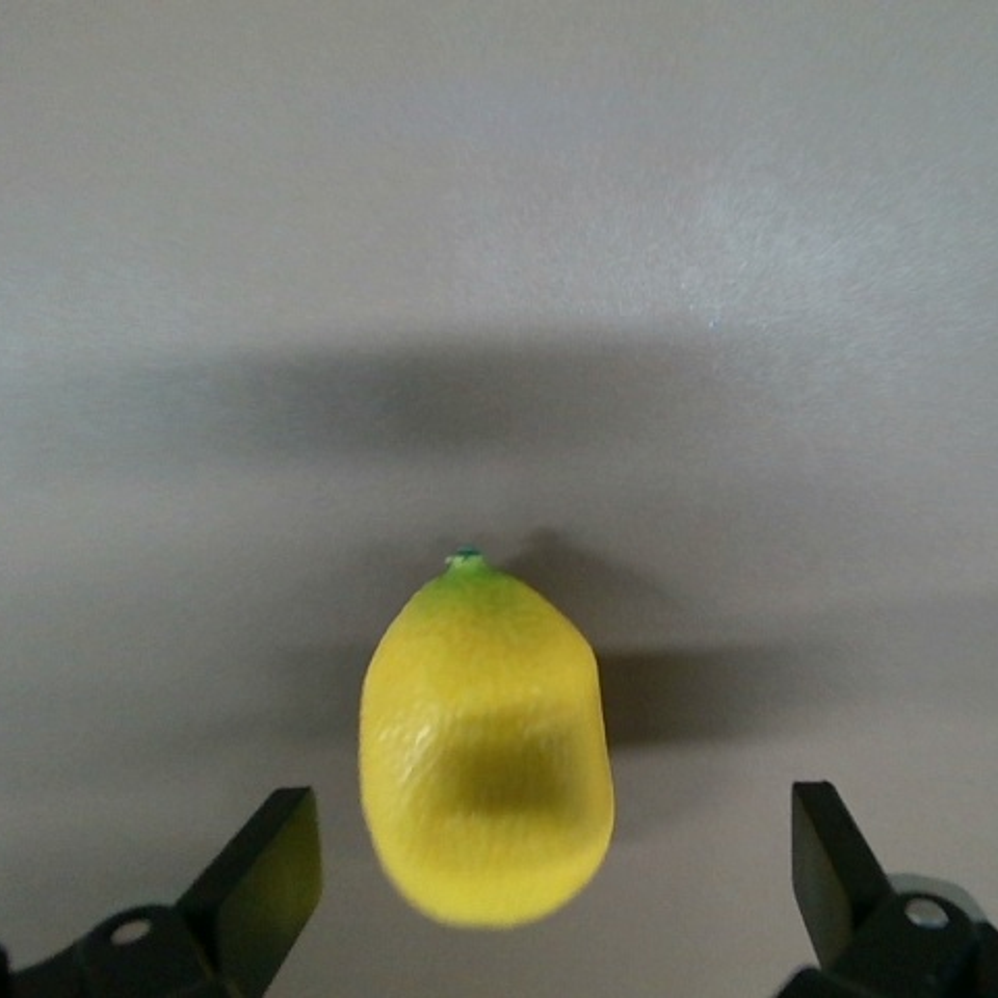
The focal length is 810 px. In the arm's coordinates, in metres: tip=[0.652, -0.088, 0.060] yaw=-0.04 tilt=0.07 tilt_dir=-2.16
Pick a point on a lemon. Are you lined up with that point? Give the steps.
Lemon: at (487, 749)
Going straight down, the gripper lands at: (566, 745)
Offset right in the picture ~ -0.017 m
Offset up in the picture ~ 0.002 m
Picture right, in the arm's axes = (cos(yaw), sin(yaw)) = (cos(-0.04), sin(-0.04)) = (0.999, -0.040)
Picture up, in the arm's axes = (-sin(yaw), cos(yaw)) = (0.040, 0.999)
Move = offset right * picture right + offset up * picture up = -0.017 * (0.999, -0.040) + 0.002 * (0.040, 0.999) = (-0.017, 0.003) m
Goal = tip + move = (0.652, -0.088) + (-0.017, 0.003) = (0.635, -0.085) m
Length of the move = sqrt((-0.017)**2 + 0.003**2) = 0.017 m
Lined up (within 0.02 m)? 0.017 < 0.02, so yes
